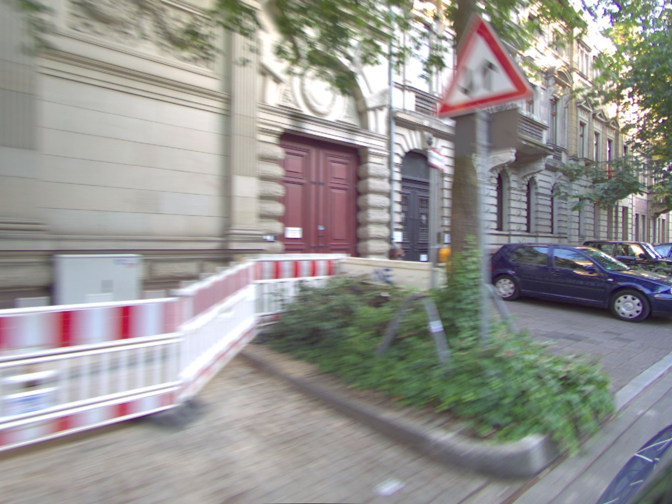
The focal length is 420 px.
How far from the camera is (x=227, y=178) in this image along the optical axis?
27.3 ft

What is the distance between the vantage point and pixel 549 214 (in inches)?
750

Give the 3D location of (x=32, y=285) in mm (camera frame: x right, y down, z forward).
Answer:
(-4499, 476, 5944)

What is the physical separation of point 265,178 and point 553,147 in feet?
40.5

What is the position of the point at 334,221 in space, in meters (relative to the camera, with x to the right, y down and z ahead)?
(-0.06, -0.77, 10.81)

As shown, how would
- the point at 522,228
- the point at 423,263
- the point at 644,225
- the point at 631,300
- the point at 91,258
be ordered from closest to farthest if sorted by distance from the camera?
1. the point at 423,263
2. the point at 91,258
3. the point at 631,300
4. the point at 522,228
5. the point at 644,225

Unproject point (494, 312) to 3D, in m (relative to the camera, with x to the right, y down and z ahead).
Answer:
(3.17, 1.17, 8.62)

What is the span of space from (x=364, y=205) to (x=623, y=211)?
22.0 meters

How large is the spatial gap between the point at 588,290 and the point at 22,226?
10.5 metres

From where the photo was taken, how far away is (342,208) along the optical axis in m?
11.0

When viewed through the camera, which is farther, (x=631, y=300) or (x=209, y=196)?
(x=631, y=300)

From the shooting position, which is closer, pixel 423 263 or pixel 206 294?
pixel 206 294

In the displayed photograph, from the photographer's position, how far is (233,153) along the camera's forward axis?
8.28 meters

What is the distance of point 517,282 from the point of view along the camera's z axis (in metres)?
10.3

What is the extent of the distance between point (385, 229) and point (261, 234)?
162 inches

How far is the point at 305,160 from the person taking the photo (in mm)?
10110

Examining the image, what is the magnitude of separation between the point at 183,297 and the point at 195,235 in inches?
180

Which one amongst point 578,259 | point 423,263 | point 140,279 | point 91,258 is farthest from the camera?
point 578,259

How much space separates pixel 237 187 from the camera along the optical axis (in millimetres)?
8271

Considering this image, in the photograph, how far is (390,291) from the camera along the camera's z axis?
599 cm

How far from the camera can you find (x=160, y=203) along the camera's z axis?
7.42m

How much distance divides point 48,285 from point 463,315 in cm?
721

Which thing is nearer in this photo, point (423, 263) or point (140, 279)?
point (423, 263)
